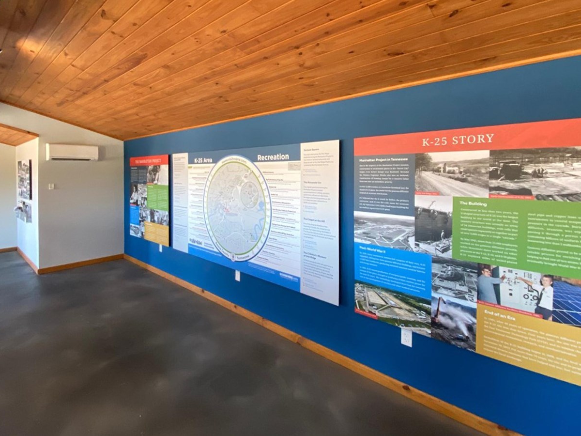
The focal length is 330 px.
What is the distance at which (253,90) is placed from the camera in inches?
117

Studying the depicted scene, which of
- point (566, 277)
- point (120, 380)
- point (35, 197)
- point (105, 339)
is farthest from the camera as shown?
point (35, 197)

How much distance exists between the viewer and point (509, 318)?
2.15 m

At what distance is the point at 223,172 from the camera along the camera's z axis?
397 cm

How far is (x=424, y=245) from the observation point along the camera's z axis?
245cm

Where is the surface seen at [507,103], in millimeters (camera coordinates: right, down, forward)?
(1312, -700, 2137)

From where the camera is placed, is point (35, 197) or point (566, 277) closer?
point (566, 277)

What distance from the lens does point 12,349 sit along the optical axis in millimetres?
2944

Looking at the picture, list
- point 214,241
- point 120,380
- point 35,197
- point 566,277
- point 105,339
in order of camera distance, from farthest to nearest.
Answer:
point 35,197
point 214,241
point 105,339
point 120,380
point 566,277

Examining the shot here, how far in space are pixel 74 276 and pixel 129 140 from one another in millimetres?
2636

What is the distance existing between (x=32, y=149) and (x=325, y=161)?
17.8 ft

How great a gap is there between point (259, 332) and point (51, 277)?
12.9ft

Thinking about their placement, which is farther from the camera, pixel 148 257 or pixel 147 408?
pixel 148 257

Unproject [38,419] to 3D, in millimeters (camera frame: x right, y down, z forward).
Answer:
(-1762, 1408, 2128)

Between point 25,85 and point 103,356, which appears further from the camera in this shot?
point 25,85

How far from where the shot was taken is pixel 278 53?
230cm

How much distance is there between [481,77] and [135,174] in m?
5.36

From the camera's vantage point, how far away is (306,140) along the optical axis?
315 cm

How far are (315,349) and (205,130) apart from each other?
2998mm

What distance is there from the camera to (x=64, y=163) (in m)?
5.42

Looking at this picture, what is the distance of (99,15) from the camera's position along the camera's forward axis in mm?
2069

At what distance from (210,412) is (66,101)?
4.20 m

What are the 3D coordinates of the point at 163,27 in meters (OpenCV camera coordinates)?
(-0.86, -1.28, 2.13)
